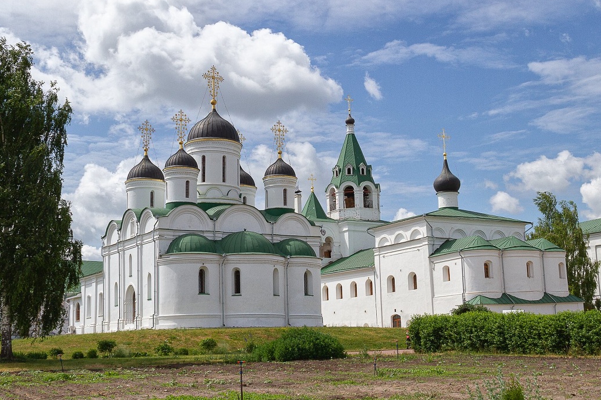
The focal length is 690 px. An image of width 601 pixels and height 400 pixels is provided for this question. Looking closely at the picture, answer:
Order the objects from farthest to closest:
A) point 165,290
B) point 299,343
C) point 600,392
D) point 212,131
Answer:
point 212,131, point 165,290, point 299,343, point 600,392

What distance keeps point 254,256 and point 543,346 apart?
20.4 metres

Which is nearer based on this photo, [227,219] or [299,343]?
[299,343]

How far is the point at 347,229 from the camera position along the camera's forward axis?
6188 cm

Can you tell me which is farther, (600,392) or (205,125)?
(205,125)

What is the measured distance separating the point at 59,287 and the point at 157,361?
4662mm

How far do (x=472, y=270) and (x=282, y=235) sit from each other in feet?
43.1

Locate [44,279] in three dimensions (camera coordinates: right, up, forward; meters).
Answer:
(-9.51, -2.95, 25.98)

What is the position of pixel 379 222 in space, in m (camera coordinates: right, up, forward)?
(7.26, -2.09, 62.91)

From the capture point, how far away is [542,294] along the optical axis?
146 ft

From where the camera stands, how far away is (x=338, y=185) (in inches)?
2463

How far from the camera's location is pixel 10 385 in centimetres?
1838

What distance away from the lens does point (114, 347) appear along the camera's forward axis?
3074 cm

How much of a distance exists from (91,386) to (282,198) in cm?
3632

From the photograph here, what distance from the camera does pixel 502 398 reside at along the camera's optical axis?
678cm

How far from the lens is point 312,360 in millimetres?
25011

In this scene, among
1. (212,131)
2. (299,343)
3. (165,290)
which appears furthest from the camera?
(212,131)

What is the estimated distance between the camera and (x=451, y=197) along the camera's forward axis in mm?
54886

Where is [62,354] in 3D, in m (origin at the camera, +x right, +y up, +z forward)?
(-9.30, -6.04, 27.33)

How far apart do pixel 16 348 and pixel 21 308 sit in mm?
15004

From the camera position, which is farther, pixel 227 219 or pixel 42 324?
pixel 227 219

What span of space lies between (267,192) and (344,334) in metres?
18.0

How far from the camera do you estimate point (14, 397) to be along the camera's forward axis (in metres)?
15.5
